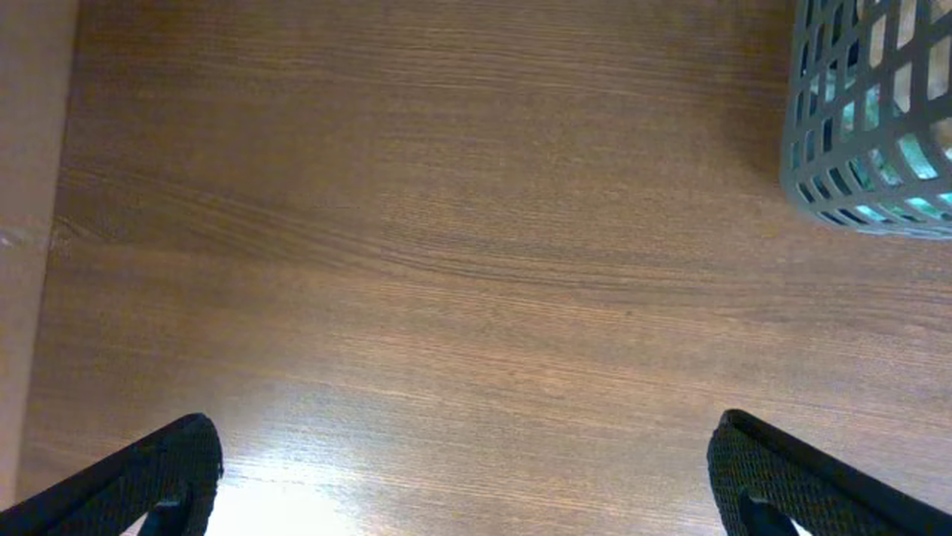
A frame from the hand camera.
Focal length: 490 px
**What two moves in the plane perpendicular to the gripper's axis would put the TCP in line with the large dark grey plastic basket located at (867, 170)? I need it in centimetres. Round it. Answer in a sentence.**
In the plane normal to the approach direction, the tool must move to align with the large dark grey plastic basket by 20 centimetres right and 1 centimetre up.

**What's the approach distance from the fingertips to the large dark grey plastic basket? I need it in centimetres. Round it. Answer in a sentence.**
Looking down the gripper's axis, the fingertips are behind the large dark grey plastic basket by 18 centimetres.

